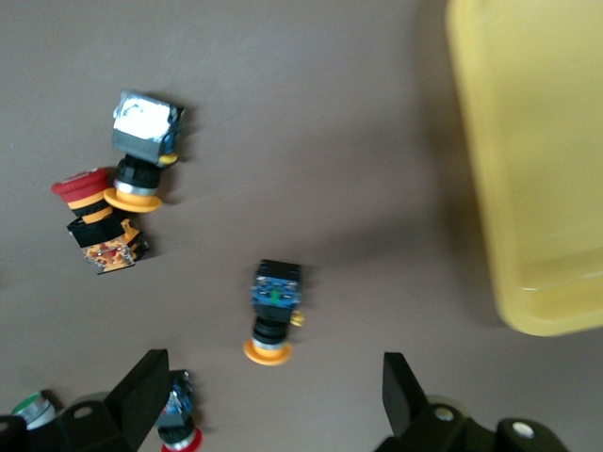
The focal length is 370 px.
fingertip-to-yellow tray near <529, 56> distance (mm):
243
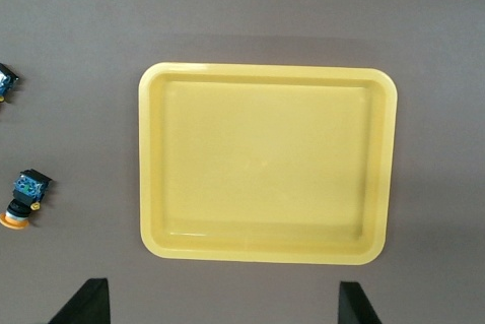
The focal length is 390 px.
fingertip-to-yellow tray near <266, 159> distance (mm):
389
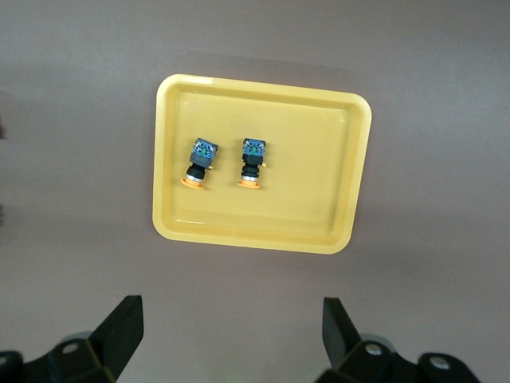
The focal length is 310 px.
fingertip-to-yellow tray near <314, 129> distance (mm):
400
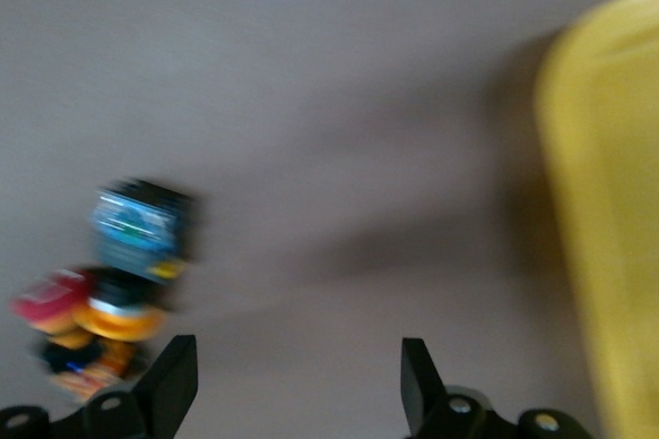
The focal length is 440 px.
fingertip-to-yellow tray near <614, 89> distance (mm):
186
